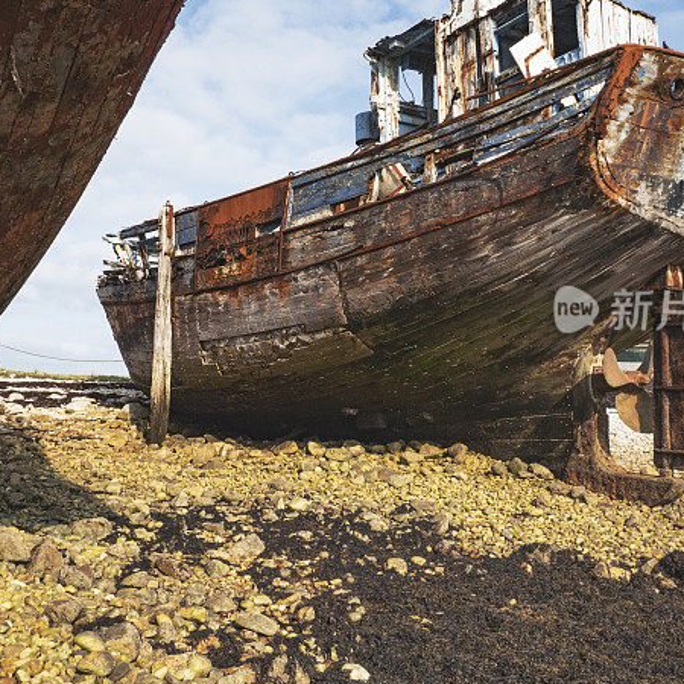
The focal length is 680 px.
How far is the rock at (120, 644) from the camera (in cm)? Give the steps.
Endpoints: (100, 637), (141, 637)
True size ≈ 20.5 cm
Size in pixels = 141 - 100 = 41 px
Depth = focal length · true size / size in pixels = 680 · 20.5 / 41 = 340.0 cm
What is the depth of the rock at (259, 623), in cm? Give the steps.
Endpoints: (235, 614), (278, 630)
True size ≈ 26.8 cm
Size in pixels = √((278 - 235)² + (630 - 614)²) = 46 px
Depth = focal length · true size / size in pixels = 680 · 26.8 / 46 = 396.2 cm
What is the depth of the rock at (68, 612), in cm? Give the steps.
Endpoints: (45, 609), (84, 609)
True size ≈ 20.4 cm
Size in pixels = 84 - 45 = 39 px
Depth = focal length · true size / size in pixels = 680 · 20.4 / 39 = 355.7 cm
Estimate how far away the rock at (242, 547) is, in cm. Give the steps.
Endpoints: (229, 563), (260, 538)
True size ≈ 30.8 cm
Size in pixels = √((260 - 229)² + (563 - 538)²) = 40 px
Depth = focal length · true size / size in pixels = 680 · 30.8 / 40 = 523.6 cm
